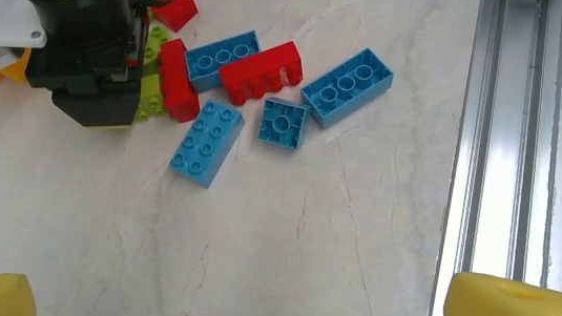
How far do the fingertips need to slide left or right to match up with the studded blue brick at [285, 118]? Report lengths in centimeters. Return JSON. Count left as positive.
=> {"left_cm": -4}
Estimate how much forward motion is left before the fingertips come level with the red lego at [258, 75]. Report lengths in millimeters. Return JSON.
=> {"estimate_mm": 243}
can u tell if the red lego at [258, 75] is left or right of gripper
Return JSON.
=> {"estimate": "right"}
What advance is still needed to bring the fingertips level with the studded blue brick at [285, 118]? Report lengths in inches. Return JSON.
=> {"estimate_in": 8}
